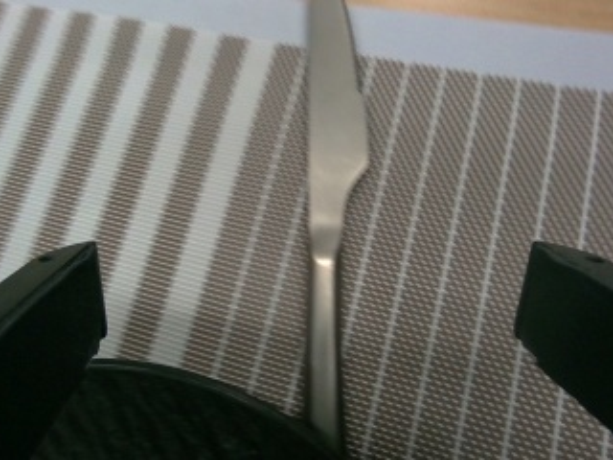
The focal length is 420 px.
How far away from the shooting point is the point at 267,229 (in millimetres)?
145

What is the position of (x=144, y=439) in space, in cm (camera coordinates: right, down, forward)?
(-4.5, 5.9, 11.3)

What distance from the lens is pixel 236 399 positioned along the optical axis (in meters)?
0.11

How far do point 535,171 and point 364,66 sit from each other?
6.9 cm

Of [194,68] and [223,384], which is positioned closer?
[223,384]

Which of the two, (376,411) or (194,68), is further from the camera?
(194,68)

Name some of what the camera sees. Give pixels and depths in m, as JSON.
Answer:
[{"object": "knife", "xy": [334, 192], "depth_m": 0.147}]

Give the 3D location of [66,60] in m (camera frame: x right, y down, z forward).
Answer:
(-0.100, -0.071, 0.164)

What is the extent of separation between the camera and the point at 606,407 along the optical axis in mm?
75

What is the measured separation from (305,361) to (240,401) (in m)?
0.03

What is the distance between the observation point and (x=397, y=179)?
0.483 feet

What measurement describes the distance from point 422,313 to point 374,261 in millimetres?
22

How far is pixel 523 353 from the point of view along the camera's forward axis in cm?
13.2

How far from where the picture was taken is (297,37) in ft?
0.53

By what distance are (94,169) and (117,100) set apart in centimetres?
3.0

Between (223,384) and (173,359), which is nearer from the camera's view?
(223,384)

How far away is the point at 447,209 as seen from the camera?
0.14 m

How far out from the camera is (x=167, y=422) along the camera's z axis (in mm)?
112
